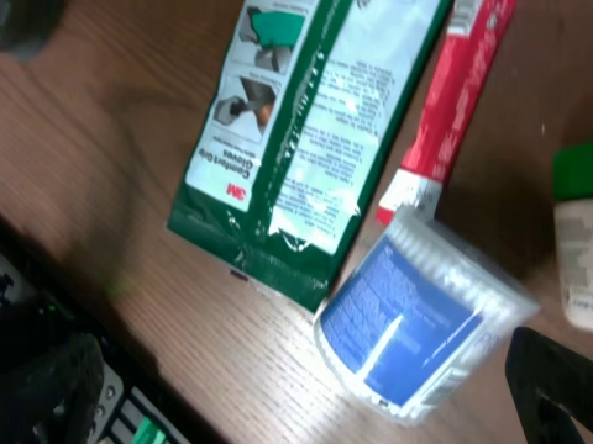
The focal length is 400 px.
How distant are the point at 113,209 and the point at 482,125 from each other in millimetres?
291

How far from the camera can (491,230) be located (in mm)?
229

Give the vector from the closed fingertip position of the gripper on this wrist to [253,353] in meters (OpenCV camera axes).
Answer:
(-0.031, 0.061, 0.195)

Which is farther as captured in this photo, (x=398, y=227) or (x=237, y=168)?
(x=237, y=168)

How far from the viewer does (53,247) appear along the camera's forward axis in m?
0.372

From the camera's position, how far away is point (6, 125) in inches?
15.67

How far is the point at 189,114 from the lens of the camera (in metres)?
0.311

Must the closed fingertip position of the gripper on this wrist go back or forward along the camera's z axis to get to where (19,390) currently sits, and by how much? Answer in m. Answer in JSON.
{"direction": "back", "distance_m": 0.026}

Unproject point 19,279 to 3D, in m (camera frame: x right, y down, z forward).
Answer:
(-0.243, 0.050, 0.349)

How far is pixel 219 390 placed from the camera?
0.301m

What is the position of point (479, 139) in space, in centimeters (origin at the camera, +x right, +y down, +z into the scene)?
(10.7, -4.8, 23.1)

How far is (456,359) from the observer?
17.3cm

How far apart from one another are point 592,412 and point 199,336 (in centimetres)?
27.6

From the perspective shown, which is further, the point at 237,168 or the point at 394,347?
the point at 237,168

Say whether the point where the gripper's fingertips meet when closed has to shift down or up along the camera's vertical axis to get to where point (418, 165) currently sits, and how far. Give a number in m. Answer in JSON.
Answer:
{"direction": "up", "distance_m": 0.067}

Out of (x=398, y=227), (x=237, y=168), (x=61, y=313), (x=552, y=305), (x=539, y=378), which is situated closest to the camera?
(x=539, y=378)

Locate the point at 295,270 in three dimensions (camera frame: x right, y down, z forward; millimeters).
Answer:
(0, 32, 268)

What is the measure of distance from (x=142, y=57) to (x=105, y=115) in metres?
0.060

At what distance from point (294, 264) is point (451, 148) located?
121 mm

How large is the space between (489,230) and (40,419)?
0.736ft

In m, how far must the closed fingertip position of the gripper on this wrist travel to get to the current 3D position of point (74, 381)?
0.048

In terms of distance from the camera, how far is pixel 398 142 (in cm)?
25.0

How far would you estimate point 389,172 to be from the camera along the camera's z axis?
0.252m

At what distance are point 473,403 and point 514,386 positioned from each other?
16.5cm

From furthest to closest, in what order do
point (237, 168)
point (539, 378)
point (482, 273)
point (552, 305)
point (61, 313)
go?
point (61, 313) > point (237, 168) > point (552, 305) > point (482, 273) > point (539, 378)

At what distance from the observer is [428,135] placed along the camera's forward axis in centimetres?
22.9

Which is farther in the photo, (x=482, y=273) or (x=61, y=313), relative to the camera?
(x=61, y=313)
